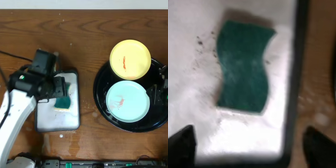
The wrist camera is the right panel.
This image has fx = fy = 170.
Question: How far does the camera sit from the green sponge at pixel (243, 67)?
Answer: approx. 21.4 cm

Question: How far are the pincers' tips from the white tray at pixel (186, 85)?
Answer: approx. 15.2 cm

Question: State the lateral offset of the green sponge at pixel (243, 67) with respect to the gripper tips.
Answer: left 0.7 cm

